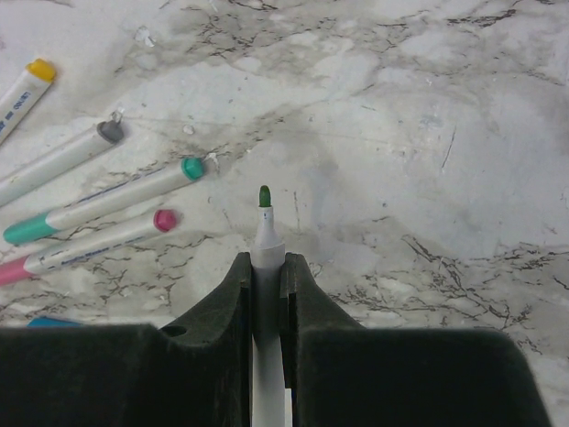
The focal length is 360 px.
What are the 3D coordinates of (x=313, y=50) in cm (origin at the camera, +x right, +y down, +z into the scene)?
(1.5, -8.1, 18.0)

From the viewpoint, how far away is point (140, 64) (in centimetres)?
19.1

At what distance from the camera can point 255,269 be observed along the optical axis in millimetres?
130

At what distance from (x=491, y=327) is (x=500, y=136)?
0.332 feet

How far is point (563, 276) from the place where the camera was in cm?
18.4

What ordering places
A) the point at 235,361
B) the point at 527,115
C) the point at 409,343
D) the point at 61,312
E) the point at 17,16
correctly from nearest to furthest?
the point at 409,343 → the point at 235,361 → the point at 527,115 → the point at 17,16 → the point at 61,312

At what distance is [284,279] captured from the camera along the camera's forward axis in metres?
0.116

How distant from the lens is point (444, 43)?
0.567 ft

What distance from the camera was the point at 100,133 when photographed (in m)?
0.187

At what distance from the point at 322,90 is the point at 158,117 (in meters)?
0.089

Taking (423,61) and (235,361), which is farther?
(423,61)

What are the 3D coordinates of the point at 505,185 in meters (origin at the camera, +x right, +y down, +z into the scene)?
(0.112, -0.014, 0.180)

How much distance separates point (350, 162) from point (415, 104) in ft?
0.141

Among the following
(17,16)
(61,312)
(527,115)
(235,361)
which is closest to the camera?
(235,361)

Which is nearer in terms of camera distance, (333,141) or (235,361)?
(235,361)

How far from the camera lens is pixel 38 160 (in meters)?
0.197

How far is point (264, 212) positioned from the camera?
141 millimetres

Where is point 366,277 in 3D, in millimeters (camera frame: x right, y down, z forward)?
(44, 35, 196)

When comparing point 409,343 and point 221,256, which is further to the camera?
point 221,256

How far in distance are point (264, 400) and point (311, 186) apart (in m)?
0.105

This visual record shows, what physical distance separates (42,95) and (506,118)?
246mm

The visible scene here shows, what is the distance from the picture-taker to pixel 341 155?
0.187m
